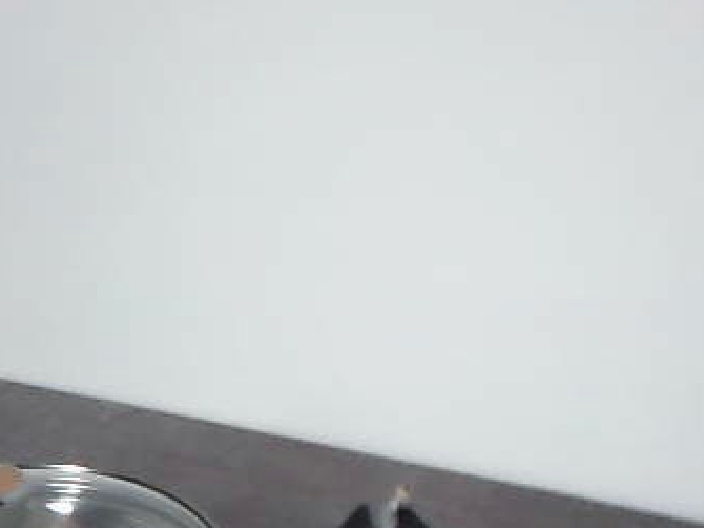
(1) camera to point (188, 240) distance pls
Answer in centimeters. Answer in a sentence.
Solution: That's 92.9cm.
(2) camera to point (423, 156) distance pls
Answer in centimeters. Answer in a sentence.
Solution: That's 82.2cm.
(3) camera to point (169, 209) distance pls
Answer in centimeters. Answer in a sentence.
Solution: That's 92.8cm.
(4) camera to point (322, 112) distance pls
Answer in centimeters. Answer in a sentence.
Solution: That's 84.6cm.
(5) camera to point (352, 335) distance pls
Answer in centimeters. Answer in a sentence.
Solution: That's 89.3cm.
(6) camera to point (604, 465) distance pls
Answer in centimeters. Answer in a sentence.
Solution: That's 82.9cm.
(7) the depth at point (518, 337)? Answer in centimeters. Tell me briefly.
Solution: Somewhere near 83.2cm.
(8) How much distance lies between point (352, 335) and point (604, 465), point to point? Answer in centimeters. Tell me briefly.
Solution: About 26.0cm, straight-line.
